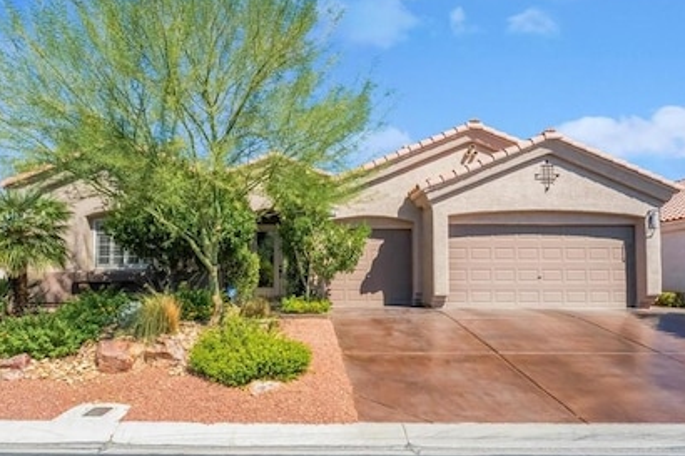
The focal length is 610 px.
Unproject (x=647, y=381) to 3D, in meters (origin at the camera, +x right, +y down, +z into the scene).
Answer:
(4.45, 2.26, 9.31)

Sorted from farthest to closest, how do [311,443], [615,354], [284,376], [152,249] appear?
1. [152,249]
2. [615,354]
3. [284,376]
4. [311,443]

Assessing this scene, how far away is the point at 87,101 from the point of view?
8.78 metres

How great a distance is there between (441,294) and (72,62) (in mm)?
10587

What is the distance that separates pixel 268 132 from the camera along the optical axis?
9.67 meters

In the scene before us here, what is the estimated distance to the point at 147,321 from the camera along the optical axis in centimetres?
949

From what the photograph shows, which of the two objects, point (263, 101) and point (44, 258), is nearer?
point (263, 101)

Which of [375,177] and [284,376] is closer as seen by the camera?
[284,376]

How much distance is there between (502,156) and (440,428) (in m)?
10.7

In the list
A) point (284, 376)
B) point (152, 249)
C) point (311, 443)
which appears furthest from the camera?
point (152, 249)

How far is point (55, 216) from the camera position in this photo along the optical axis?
1250 centimetres

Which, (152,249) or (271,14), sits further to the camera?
(152,249)

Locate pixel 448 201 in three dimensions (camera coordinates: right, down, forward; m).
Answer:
(2.77, -0.70, 16.31)

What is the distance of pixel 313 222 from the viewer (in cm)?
1496

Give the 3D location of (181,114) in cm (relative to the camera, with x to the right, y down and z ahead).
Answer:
(-255, -179, 939)

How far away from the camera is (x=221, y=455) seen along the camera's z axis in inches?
242

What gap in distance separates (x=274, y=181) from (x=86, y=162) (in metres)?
3.05

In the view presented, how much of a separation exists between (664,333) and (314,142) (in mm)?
8474

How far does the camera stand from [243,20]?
30.1 feet

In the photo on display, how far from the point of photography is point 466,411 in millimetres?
7814

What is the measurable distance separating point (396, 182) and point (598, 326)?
6662 millimetres

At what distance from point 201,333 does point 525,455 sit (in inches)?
223

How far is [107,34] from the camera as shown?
8.62 m
